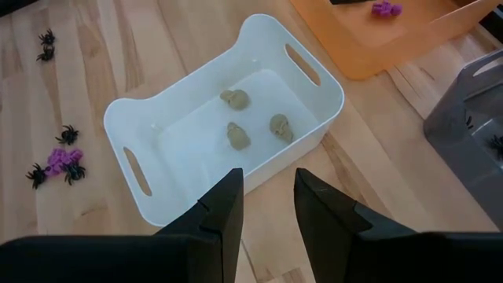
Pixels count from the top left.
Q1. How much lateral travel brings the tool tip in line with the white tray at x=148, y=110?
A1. Left by 4.7 inches.

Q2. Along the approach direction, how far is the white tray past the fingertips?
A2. Roughly 6.8 inches.

